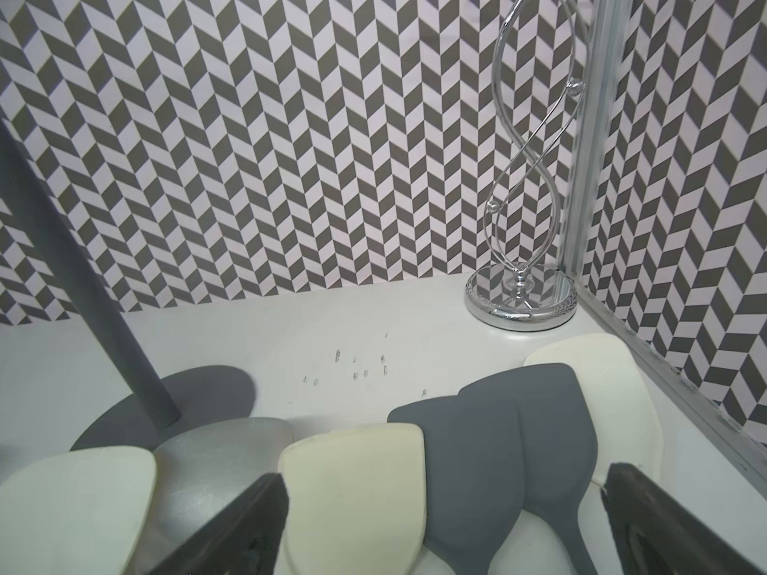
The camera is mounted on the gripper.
| end effector to the grey metal spatula seen at column 476, row 484 axial | 3 inches |
| gripper aim correction toward the grey metal spatula seen at column 476, row 484 | right by 1 inch and down by 4 inches |
